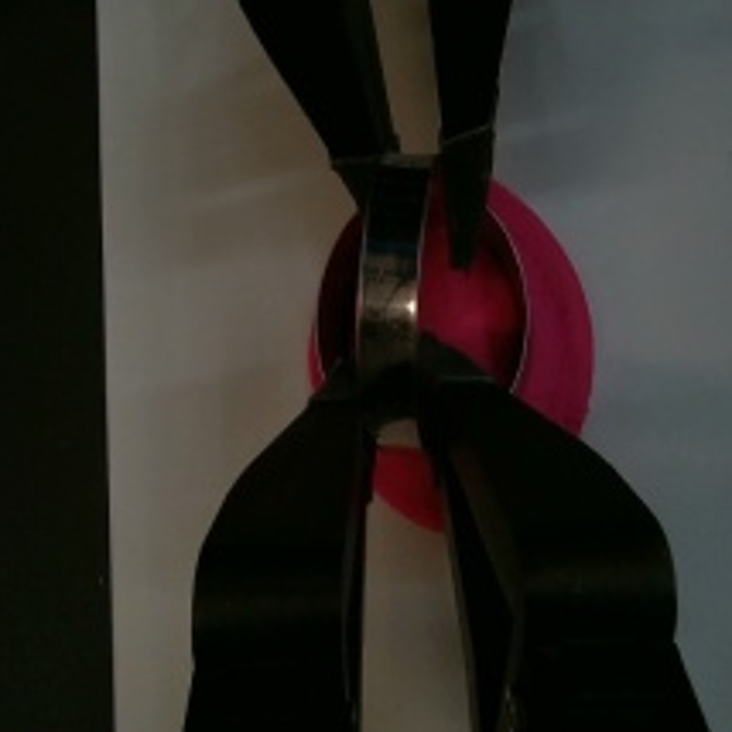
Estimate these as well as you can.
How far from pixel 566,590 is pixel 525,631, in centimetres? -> 0.7 centimetres.
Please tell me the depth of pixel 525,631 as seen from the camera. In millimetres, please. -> 72 millimetres.
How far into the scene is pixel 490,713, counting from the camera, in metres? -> 0.100 metres.
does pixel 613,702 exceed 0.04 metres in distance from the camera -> Yep.
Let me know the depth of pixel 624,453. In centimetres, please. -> 14.7 centimetres.
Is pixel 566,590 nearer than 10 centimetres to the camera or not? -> Yep.
